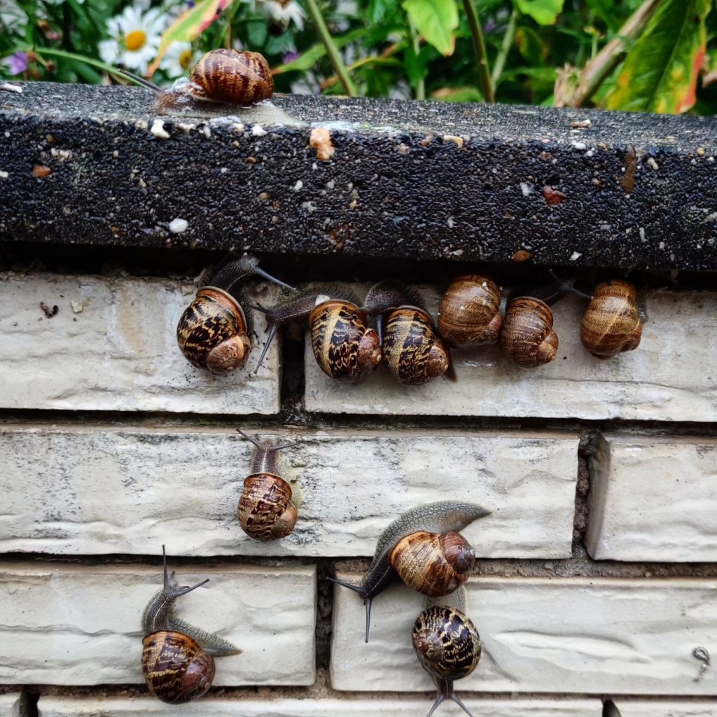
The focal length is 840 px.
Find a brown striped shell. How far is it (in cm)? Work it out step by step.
Pixel: (213, 332)
Opposite edges: (206, 286), (221, 372)
Apparent size = sqrt((221 - 206)^2 + (372 - 286)^2) = 87 px
Actual size ≈ 3.3 cm
Distance = focal length * actual size / apparent size = 840 * 3.3 / 87 = 31.9 cm
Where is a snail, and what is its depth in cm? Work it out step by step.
Pixel: (221, 88)
Opposite edges: (122, 73), (273, 88)
Apparent size = sqrt((273 - 122)^2 + (88 - 73)^2) = 152 px
Actual size ≈ 5.5 cm
Distance = focal length * actual size / apparent size = 840 * 5.5 / 152 = 30.4 cm
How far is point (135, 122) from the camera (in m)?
0.283
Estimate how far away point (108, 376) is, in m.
0.327
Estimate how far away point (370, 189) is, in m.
0.292
